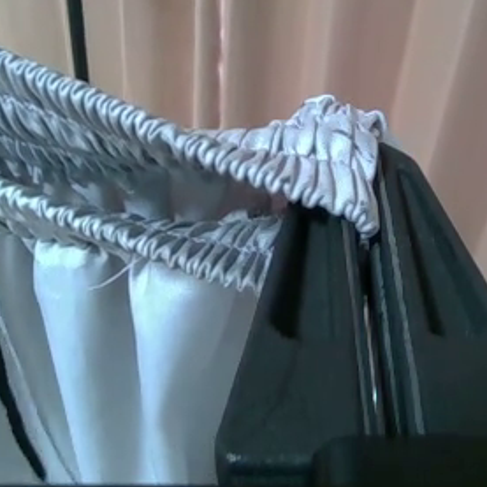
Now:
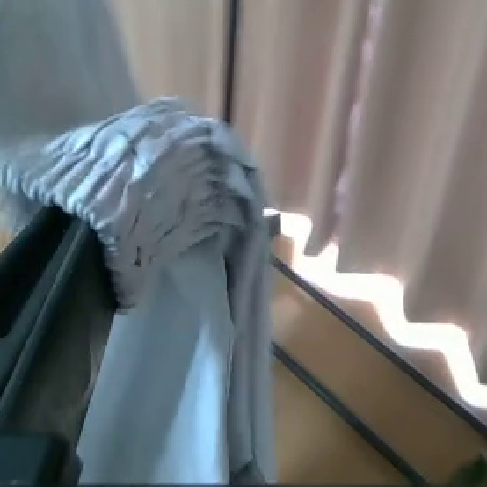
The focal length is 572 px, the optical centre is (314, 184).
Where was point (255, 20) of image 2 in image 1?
[109, 49]
